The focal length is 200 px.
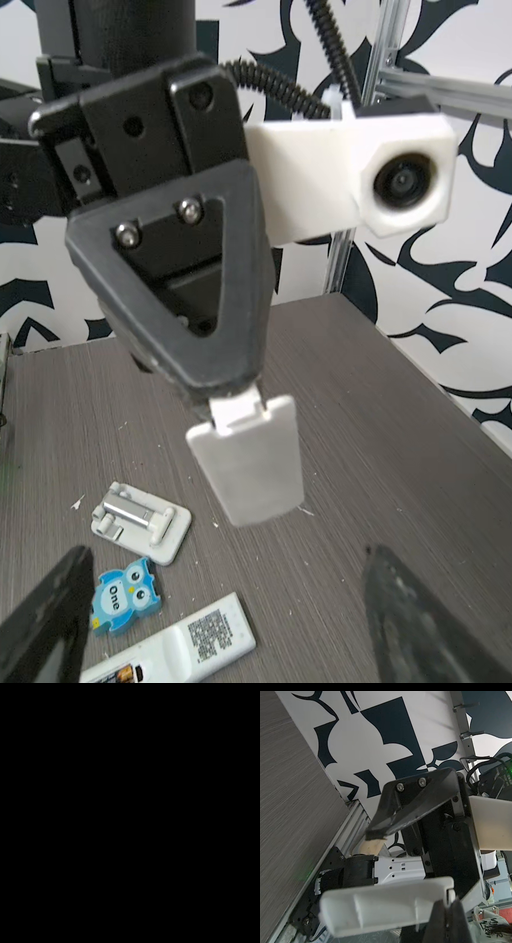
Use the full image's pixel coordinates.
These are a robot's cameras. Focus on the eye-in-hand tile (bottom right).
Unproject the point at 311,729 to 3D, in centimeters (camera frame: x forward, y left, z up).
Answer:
(69.3, 21.8, 25.5)

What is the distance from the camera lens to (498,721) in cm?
53.0

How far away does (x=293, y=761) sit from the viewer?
0.592 m

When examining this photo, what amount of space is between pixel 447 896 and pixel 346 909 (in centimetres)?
4.6

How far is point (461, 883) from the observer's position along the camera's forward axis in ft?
0.560

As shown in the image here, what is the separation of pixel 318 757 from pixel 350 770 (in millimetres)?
104

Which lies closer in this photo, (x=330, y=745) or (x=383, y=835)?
(x=383, y=835)

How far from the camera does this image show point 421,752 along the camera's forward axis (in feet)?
2.126

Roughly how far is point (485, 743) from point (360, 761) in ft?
1.371

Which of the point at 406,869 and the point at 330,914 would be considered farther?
the point at 406,869

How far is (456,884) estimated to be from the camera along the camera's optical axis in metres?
0.171

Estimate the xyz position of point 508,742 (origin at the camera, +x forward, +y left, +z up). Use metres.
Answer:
(0.555, -0.386, 0.221)

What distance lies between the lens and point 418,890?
0.313ft

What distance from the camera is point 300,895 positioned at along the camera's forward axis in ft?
1.741

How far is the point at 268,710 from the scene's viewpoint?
558 mm

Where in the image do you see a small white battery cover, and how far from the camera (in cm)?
[383,910], 10.1 cm

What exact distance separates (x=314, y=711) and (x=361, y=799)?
11.76 inches

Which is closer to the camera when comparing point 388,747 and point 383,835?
point 383,835
